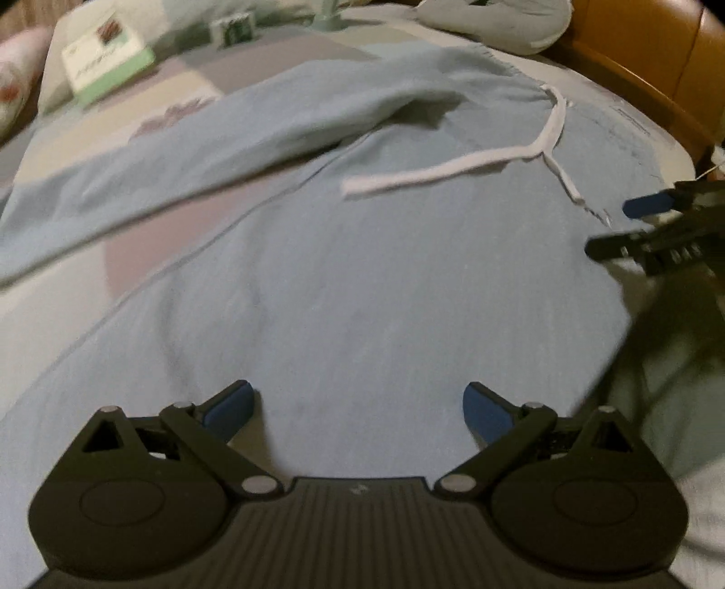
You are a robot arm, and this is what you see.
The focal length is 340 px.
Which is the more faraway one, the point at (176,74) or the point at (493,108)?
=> the point at (176,74)
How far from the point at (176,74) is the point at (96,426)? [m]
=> 0.587 m
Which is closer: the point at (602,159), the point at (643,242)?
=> the point at (643,242)
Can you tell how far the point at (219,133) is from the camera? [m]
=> 0.240 m
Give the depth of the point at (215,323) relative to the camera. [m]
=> 0.169 m
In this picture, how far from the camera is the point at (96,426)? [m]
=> 0.068 m
